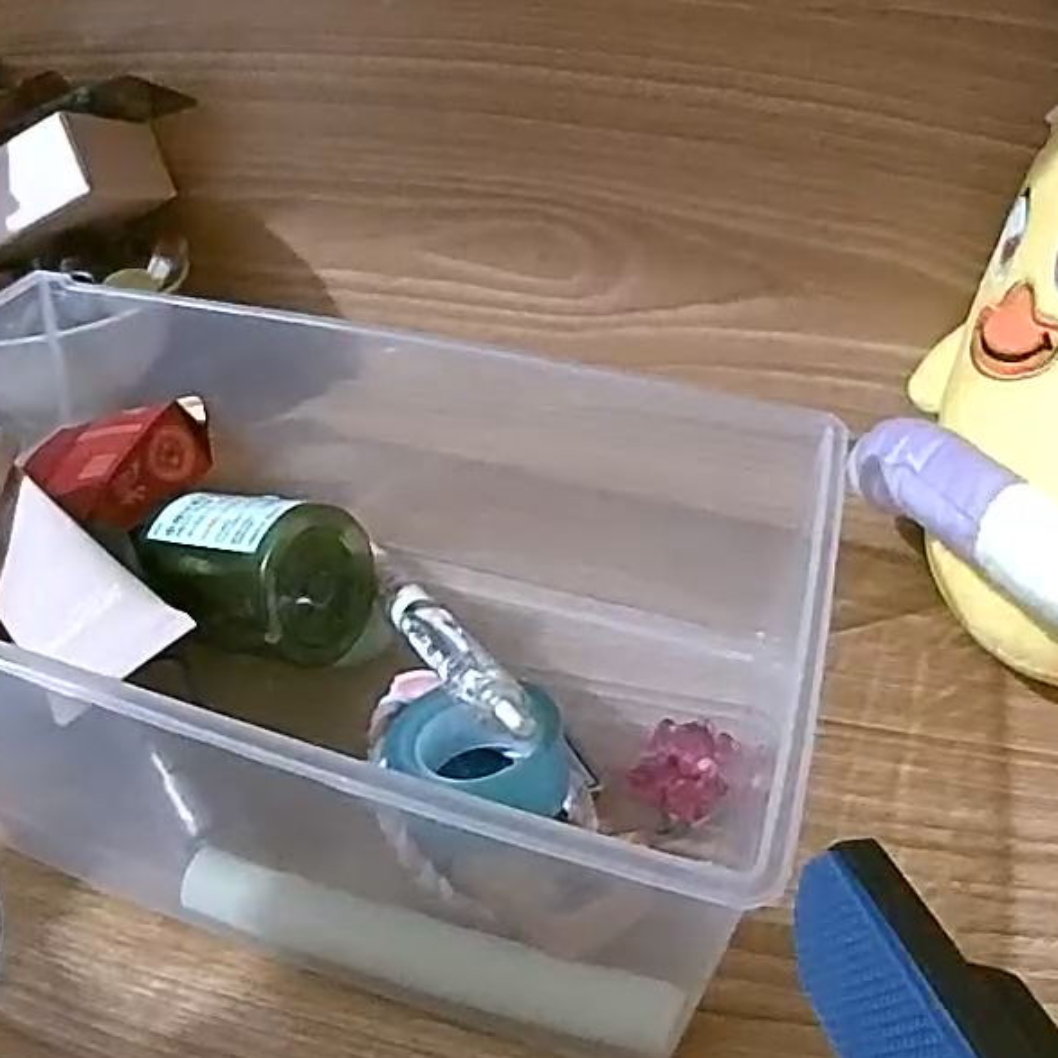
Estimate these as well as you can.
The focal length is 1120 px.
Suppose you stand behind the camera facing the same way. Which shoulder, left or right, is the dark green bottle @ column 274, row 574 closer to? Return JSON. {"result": "left"}
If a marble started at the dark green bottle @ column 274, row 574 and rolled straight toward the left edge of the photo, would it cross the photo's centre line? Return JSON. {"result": "no"}
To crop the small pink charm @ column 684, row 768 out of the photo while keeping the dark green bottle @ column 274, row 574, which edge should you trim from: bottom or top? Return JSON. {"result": "bottom"}
